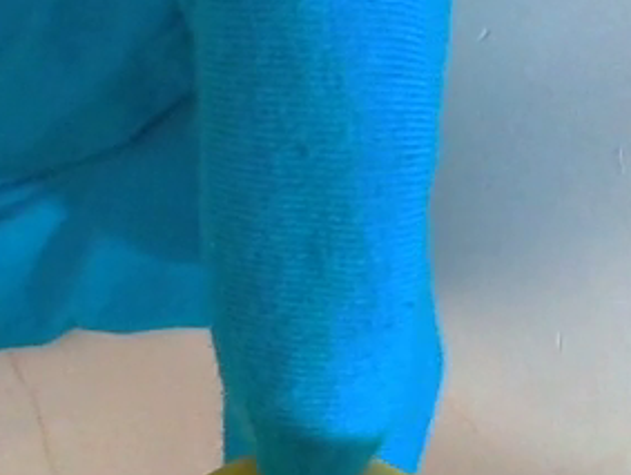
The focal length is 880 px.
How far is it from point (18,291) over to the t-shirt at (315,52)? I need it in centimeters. Close to 27 cm.
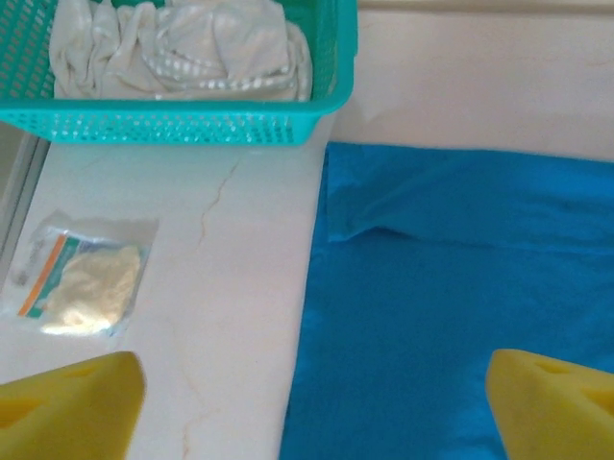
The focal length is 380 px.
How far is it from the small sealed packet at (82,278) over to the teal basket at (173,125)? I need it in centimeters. Close to 16 cm.
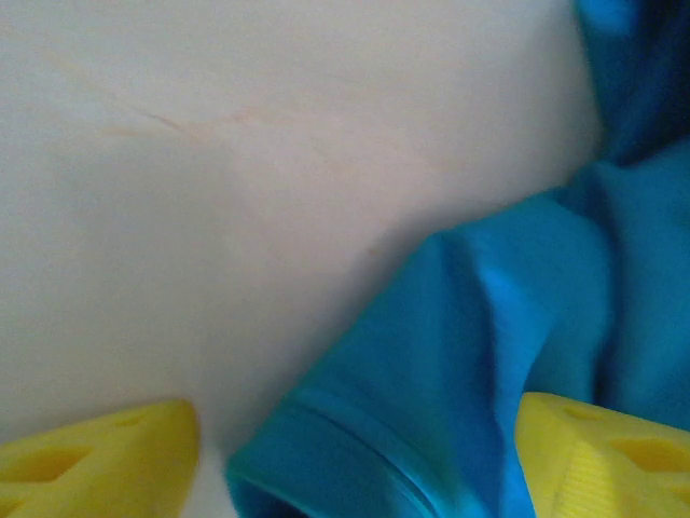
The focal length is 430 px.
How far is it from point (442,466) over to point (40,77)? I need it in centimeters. Close to 10 cm.
